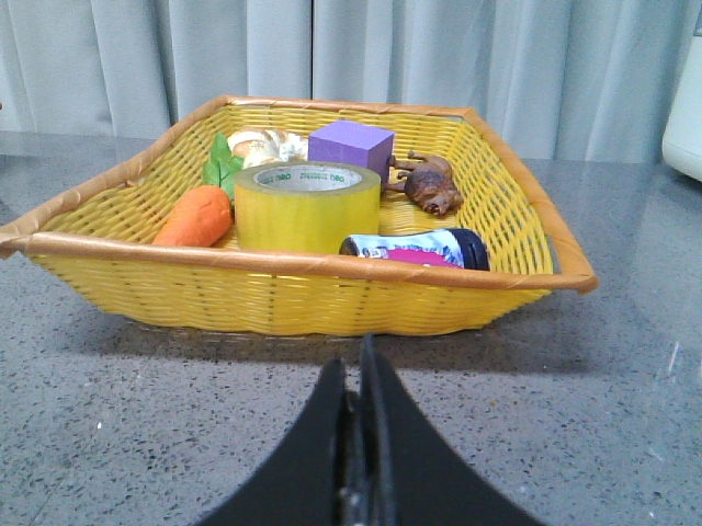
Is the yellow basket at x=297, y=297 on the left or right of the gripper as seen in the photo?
left
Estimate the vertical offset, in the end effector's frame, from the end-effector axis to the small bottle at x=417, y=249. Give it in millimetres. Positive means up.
-33
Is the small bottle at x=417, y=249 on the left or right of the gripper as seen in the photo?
right
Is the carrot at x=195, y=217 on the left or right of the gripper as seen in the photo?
left
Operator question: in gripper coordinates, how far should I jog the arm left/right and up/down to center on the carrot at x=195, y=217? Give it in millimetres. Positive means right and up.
[-110, -40]
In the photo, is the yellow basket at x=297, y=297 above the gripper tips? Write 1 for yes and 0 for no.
1
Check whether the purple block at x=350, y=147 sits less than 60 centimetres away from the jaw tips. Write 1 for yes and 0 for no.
1
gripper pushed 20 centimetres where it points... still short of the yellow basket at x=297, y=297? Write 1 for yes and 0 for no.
0
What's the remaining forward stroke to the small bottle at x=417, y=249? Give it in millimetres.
182
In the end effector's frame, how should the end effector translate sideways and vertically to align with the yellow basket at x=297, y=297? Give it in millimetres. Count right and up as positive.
[-29, -44]
